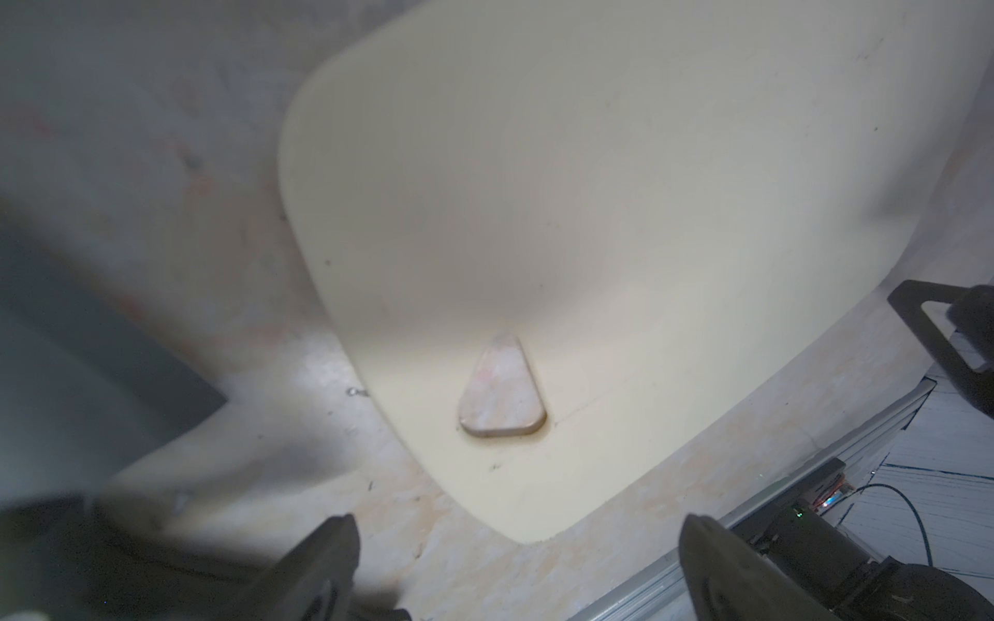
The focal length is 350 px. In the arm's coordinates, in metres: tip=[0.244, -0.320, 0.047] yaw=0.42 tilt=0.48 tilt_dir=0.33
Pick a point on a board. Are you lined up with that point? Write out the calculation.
Board: at (640, 184)
Spot straight below the gripper: (468, 446)
Error right in the picture ≈ 0.051 m
Error up in the picture ≈ 0.076 m
Picture right, in the arm's axes = (cos(yaw), sin(yaw)) = (cos(0.42), sin(0.42)) = (0.913, 0.408)
Picture up, in the arm's axes = (-sin(yaw), cos(yaw)) = (-0.408, 0.913)
Move = error right * picture right + error up * picture up = 0.051 * (0.913, 0.408) + 0.076 * (-0.408, 0.913) = (0.016, 0.090) m
Goal = tip + move = (0.244, -0.320) + (0.016, 0.090) = (0.260, -0.230) m
Distance to move = sqrt(0.016^2 + 0.090^2) = 0.091 m
Lined up (within 0.02 m)? 0.091 >= 0.02, so no
